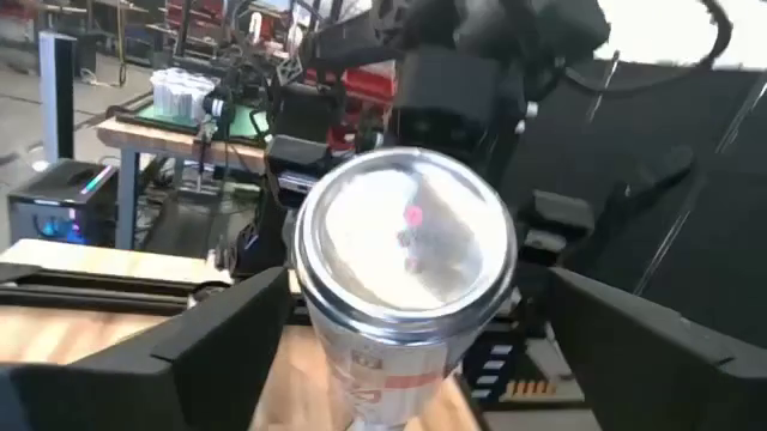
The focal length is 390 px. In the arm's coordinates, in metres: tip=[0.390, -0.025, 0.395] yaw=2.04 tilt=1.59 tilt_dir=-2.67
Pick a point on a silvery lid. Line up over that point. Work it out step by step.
Silvery lid: pixel (408, 244)
Going straight down, the gripper lands at: (421, 286)
Error right in the image ≈ -0.008 m
Error up in the image ≈ -0.005 m (measured in the arm's xy plane; from this camera angle, the point appears above the landing spot)
Image right, in the arm's axes = (cos(yaw), sin(yaw)) = (cos(2.04), sin(2.04)) = (-0.452, 0.892)
Image up, in the arm's axes = (-sin(yaw), cos(yaw)) = (-0.892, -0.452)
Move = error right × image right + error up × image up = -0.008 × (-0.452, 0.892) + (-0.005) × (-0.892, -0.452) = (0.008, -0.005) m
Goal = tip + move = (0.390, -0.025) + (0.008, -0.005) = (0.398, -0.030) m
Distance to move = √(0.008² + (-0.005)²) = 0.009 m
Lined up already (within 0.02 m)? 0.009 < 0.02, so yes
